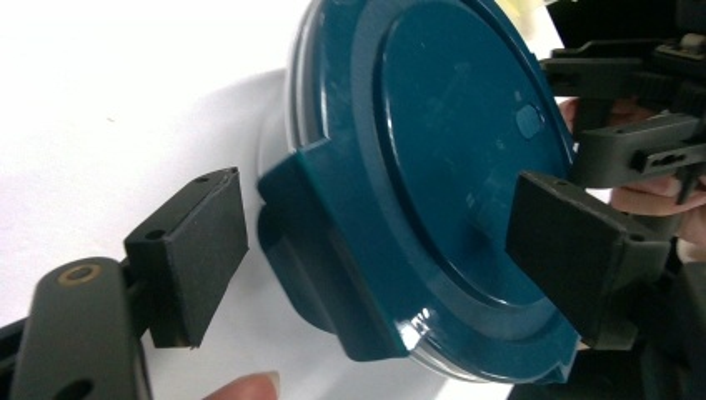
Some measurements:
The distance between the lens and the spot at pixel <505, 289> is 97 mm.
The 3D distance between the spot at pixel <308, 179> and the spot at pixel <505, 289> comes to 63 mm.
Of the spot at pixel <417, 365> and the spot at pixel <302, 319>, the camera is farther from the spot at pixel <417, 365>.
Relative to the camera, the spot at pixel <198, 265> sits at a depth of 75 mm.
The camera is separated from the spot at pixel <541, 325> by 105 mm.
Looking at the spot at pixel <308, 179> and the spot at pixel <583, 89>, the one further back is the spot at pixel <583, 89>.
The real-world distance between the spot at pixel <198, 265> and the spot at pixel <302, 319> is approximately 72 mm.
